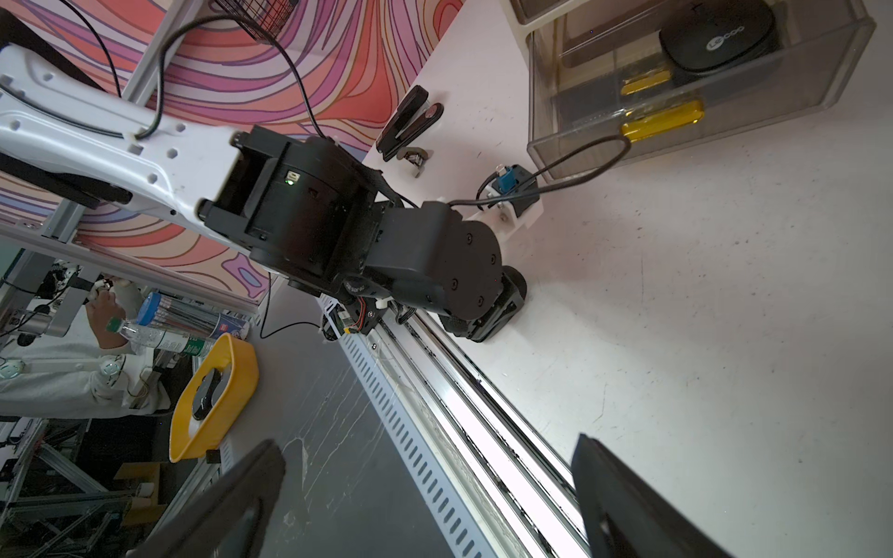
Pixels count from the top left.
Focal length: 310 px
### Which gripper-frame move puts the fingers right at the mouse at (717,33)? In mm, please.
right: 219 millimetres, then up: 138 millimetres, then forward: 233 millimetres

